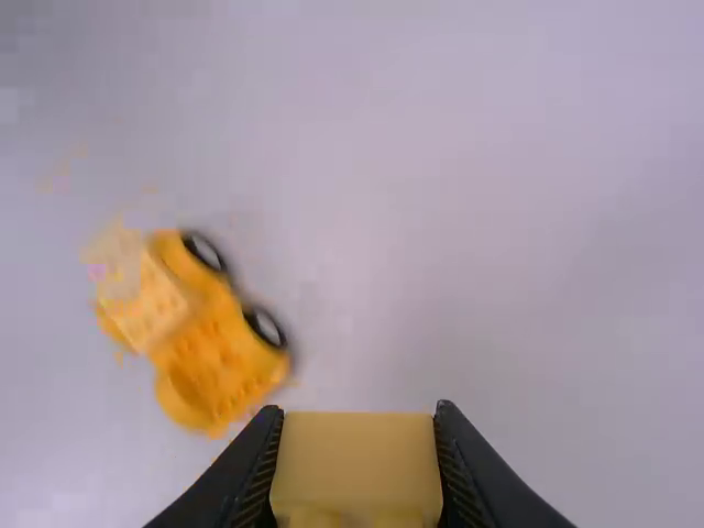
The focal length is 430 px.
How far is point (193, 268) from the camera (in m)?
0.194
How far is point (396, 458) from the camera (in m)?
0.083
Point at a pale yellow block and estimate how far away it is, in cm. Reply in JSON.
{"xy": [363, 468], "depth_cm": 8.2}
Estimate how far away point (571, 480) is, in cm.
19.7
